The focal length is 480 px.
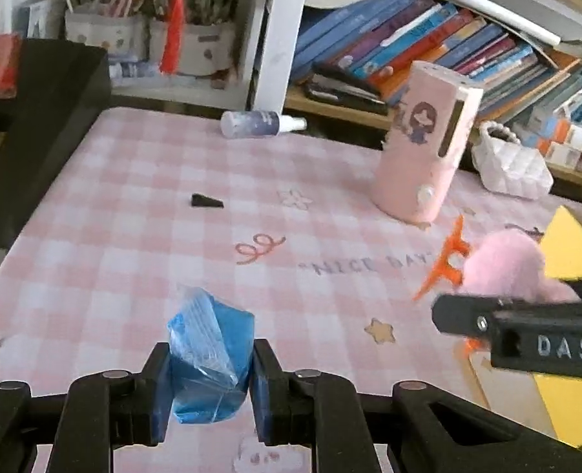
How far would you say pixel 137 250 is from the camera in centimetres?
37.3

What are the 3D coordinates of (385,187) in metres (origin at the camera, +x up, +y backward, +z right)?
(0.053, -0.520, 0.104)

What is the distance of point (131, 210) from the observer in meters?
0.417

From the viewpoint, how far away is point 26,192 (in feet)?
1.236

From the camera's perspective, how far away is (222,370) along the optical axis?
117 millimetres

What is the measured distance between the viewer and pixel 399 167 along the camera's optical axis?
50.1 centimetres

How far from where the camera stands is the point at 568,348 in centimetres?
14.5

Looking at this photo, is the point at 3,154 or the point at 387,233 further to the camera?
the point at 387,233

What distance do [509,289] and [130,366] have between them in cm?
21.9

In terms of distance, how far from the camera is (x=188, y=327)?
0.124m

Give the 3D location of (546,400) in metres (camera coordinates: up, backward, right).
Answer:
(-0.130, -0.339, 0.212)

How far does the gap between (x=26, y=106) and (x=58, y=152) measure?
74 mm

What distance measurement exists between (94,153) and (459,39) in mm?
564

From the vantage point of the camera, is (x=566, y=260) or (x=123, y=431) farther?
(x=566, y=260)

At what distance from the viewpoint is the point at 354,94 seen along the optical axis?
26.77 inches

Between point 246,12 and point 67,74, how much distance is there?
0.358 m

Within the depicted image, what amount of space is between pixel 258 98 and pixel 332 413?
0.581 m

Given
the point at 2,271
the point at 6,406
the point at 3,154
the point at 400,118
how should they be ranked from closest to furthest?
the point at 6,406, the point at 2,271, the point at 3,154, the point at 400,118

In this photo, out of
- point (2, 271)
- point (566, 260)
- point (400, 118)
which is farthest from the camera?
point (400, 118)

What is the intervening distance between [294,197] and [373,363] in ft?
0.726

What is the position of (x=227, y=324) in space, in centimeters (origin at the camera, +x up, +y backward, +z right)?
(-2.4, -13.0, -1.7)

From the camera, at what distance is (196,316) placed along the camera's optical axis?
0.127 metres

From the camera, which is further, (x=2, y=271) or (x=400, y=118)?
(x=400, y=118)
